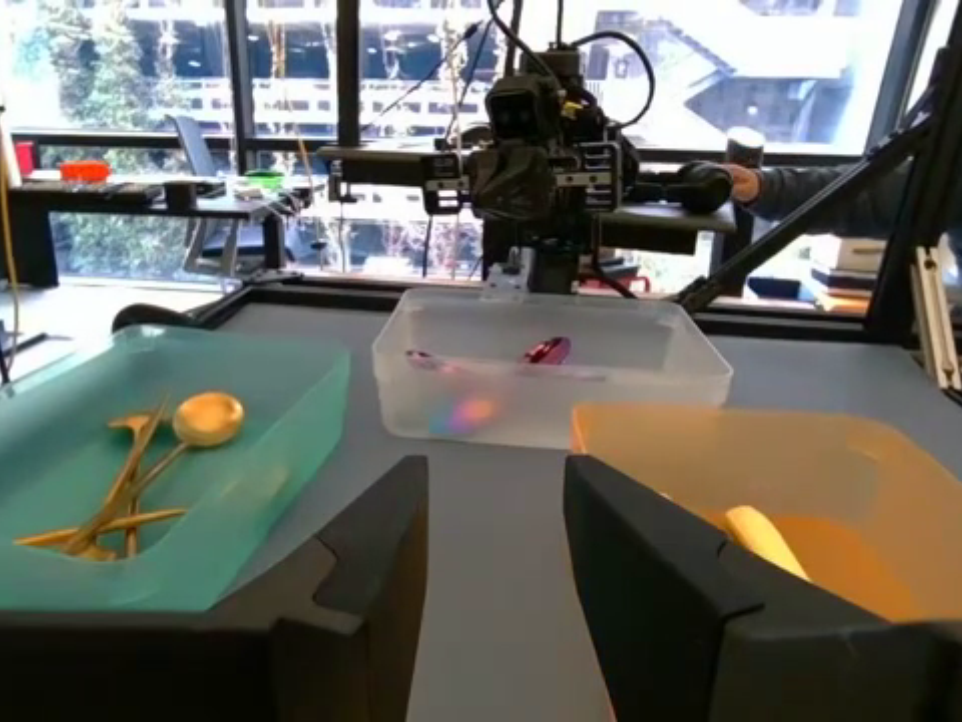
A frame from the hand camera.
Question: How far apart sideways are the gripper tips and the gold spoon at (x=209, y=414), and in what direction? Tell me briefly.
Answer: About 172 millimeters to the left.

Question: Compute the distance along the gripper's forward axis from the finger tips to the gold spoon at (x=209, y=414). Tell me briefly.
Answer: I'd say 326 millimeters.

